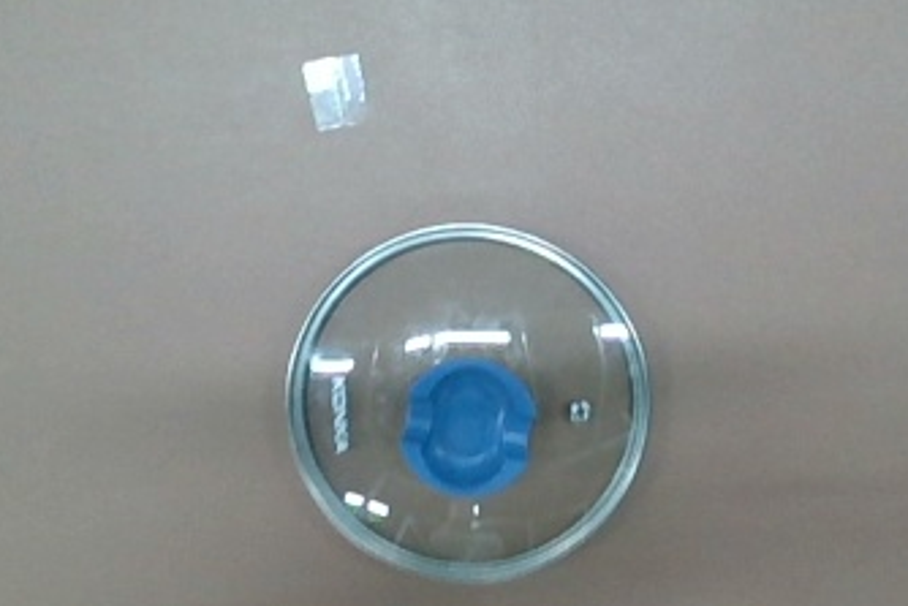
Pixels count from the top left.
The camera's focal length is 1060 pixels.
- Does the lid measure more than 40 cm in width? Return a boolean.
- false
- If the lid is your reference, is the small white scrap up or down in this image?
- up
